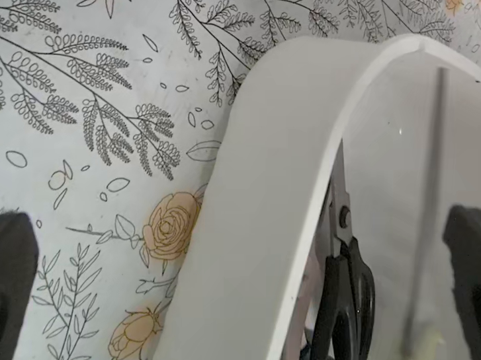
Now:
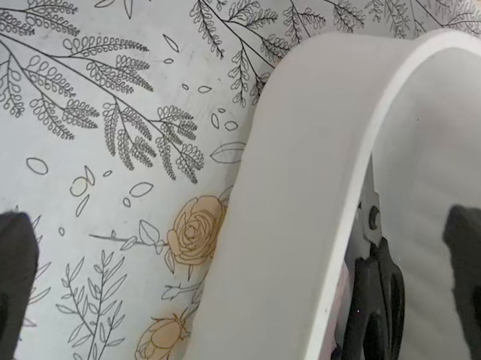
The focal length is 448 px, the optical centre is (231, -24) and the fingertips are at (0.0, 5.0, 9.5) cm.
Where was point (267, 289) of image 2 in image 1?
[237, 281]
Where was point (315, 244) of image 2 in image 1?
[283, 240]
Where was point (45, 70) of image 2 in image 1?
[27, 66]
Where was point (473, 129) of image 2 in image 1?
[439, 132]
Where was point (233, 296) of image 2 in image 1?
[205, 291]
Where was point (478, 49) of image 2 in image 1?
[442, 53]
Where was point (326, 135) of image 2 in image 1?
[295, 132]
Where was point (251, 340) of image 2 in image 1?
[221, 330]
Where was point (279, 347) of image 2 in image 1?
[247, 335]
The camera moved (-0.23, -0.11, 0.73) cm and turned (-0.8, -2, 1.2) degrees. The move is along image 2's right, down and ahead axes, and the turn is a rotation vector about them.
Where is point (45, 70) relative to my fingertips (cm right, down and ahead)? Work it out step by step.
Same point in image 1: (27, 66)
Lens distortion: small
Corrected for the turn = (27, 66) rotated by (0.8, 2, -1.2) degrees = (48, 62)
Parallax in y = 62 - 70 = -8 px, too small to triangulate
Estimated depth ≈ 13.9 cm
Right of the camera ≈ -5.8 cm
Down from the camera ≈ 2.7 cm
From the fingertips = (right, down, depth) - fingertips = (-5.8, 2.7, 13.9) - (0.0, 5.0, 9.5) = (-5.8, -2.3, 4.4) cm
Between the fingers? no
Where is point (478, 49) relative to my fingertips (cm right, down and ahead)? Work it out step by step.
Same point in image 1: (442, 53)
Lens distortion: small
Corrected for the turn = (442, 53) rotated by (0.8, 2, -1.2) degrees = (462, 43)
Parallax in x = 462 - 478 = -16 px
Pixels from centre = 462 - 231 = 231 px
Depth = (focal length · move right - pixels from centre · move ahead) / parallax = (448 · (-0.23) - 231 · 0.73) / (-16) = (-103.04 - 168.63) / (-16) = -271.67 / (-16) = 17.0 cm
Right of the camera ≈ 9.4 cm
Down from the camera ≈ 2.6 cm
From the fingertips = (right, down, depth) - fingertips = (9.4, 2.6, 17.0) - (0.0, 5.0, 9.5) = (9.4, -2.4, 7.5) cm
Between the fingers? no
